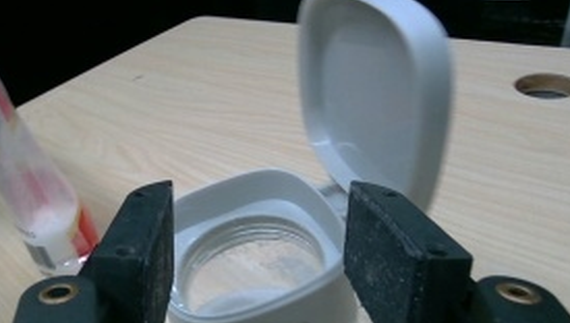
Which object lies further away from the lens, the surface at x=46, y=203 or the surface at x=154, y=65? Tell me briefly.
I'd go with the surface at x=154, y=65.
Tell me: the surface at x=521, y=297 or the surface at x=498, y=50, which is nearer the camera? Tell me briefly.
The surface at x=521, y=297 is closer.
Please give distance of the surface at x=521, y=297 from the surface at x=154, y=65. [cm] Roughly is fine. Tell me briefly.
Roughly 61 cm.
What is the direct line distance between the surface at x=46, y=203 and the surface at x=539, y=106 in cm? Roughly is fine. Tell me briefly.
Around 40 cm.
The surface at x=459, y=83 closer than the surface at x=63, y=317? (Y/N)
N
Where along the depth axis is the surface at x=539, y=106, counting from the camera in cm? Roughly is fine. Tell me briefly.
Somewhere near 42 cm.
